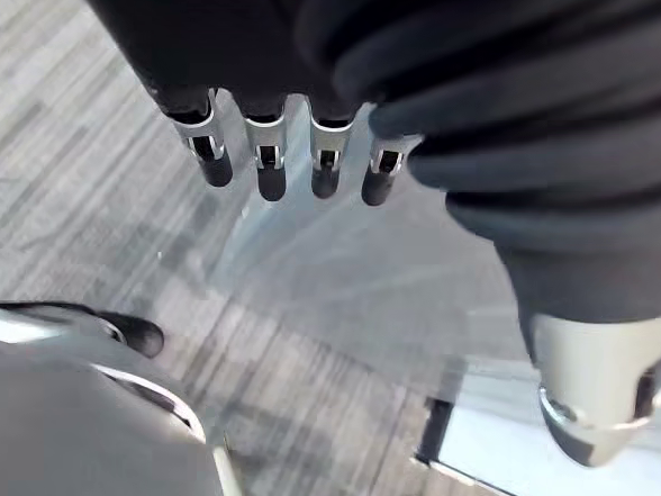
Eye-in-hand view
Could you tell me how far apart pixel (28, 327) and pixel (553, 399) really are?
277 mm.
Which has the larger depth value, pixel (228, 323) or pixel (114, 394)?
Pixel (228, 323).
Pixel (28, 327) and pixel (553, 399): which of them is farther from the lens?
Pixel (28, 327).
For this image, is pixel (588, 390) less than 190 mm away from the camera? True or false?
True.
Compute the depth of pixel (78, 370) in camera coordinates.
179 mm.
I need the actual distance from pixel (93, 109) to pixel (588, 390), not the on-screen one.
732 mm.
